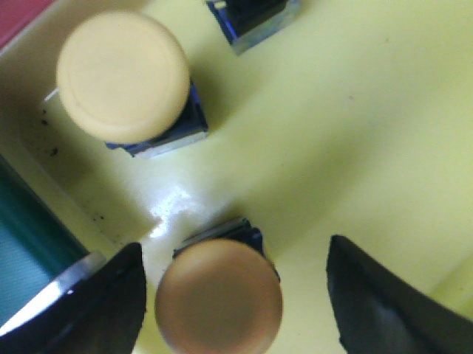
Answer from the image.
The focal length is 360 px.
side-to-side offset of the yellow button at column 123, row 80 from fingertips
Give it in inches.
1.3 inches left

The yellow tray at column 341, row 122 is the target. How far do I shift sideways and vertically to align, in inches?
2.1 inches right, 1.1 inches up

Is moving up or moving down in the wrist cam view what aims the gripper at the yellow button at column 123, row 80?
up

How far ahead of your fingertips is the yellow button at column 123, row 80, counting only the way the gripper faces, in inches?
approximately 0.4 inches

